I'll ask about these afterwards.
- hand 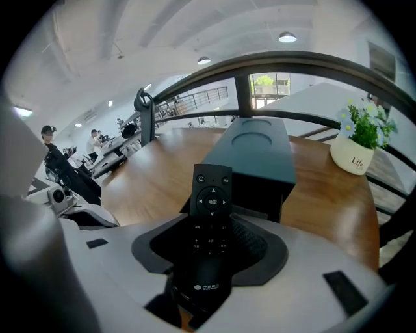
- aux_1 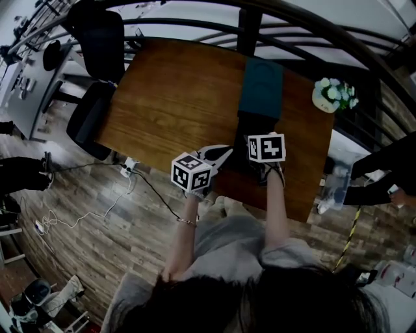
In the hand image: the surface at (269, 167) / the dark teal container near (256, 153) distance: 0.04m
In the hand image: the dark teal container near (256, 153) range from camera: 0.15m
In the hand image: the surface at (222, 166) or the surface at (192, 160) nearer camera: The surface at (222, 166)
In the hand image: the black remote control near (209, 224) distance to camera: 0.09m
